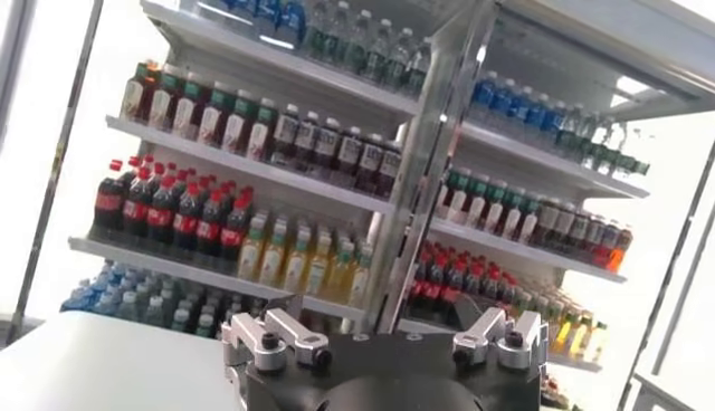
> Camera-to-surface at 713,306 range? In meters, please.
About 2.09 meters
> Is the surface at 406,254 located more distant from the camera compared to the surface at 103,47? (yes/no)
No
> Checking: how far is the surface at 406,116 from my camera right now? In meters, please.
About 1.27 meters
